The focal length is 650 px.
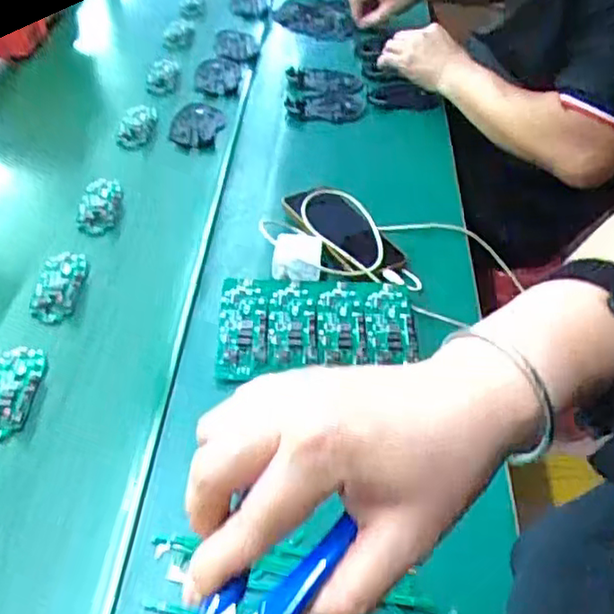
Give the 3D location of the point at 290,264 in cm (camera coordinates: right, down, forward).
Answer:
(-1.7, -4.4, 66.7)

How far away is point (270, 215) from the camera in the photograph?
0.72 meters

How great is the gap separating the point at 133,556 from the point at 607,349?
36.9 cm

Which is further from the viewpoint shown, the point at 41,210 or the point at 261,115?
the point at 261,115

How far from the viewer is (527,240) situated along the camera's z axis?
3.476ft

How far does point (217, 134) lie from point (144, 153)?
0.327 feet

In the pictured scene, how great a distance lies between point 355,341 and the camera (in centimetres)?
62.2

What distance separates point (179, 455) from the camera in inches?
20.77

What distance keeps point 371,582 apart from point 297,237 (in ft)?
1.62

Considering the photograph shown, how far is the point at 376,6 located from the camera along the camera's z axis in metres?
1.02

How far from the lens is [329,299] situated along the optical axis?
2.120ft

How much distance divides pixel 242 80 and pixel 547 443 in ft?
2.60

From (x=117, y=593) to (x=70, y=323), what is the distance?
0.28 meters

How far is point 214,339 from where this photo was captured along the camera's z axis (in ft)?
2.00

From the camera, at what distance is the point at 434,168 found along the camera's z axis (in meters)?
1.04

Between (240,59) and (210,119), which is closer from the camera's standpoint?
(210,119)

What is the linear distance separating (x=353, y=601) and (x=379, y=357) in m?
0.40

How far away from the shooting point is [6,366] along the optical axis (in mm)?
595

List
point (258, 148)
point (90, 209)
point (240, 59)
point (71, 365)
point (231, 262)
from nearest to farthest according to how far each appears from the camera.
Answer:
1. point (71, 365)
2. point (231, 262)
3. point (90, 209)
4. point (258, 148)
5. point (240, 59)

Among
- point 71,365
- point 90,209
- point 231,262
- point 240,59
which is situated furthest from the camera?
point 240,59

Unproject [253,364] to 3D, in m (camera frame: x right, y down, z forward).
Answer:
(-0.049, 0.052, 0.594)

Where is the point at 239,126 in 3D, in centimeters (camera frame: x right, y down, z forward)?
(-9.1, -24.3, 86.9)

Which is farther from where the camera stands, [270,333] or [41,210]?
[41,210]
